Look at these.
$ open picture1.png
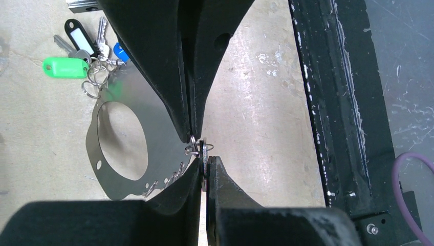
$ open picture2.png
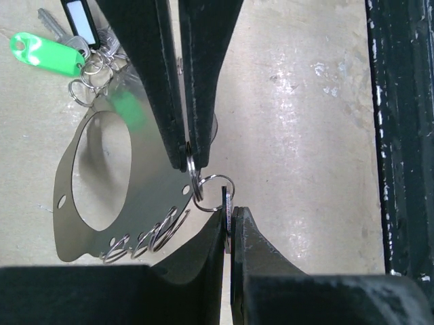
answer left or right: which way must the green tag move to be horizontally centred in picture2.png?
right
